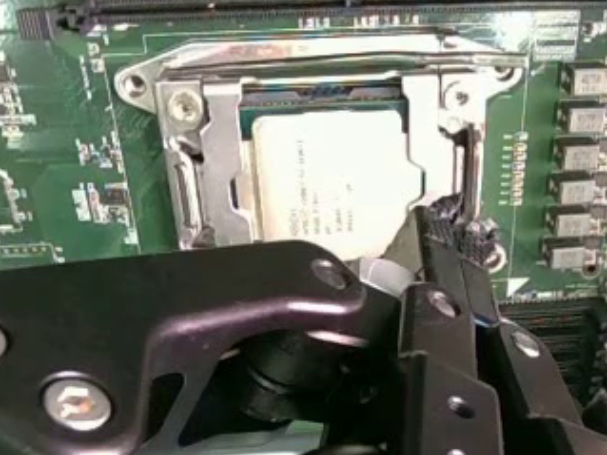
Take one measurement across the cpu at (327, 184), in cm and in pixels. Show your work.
Physical size ~ 4.5 cm
Edges: (250, 184), (421, 184)
Size in the image = 421 - 250 = 171 px
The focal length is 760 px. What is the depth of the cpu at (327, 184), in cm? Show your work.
Depth = focal length * physical size / size in the image = 760 * 4.5 / 171 = 20.0 cm
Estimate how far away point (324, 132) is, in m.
0.191
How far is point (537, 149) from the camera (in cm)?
20.8
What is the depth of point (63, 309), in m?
0.084
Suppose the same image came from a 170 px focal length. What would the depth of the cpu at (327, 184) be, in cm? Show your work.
Depth = focal length * physical size / size in the image = 170 * 4.5 / 171 = 4.5 cm
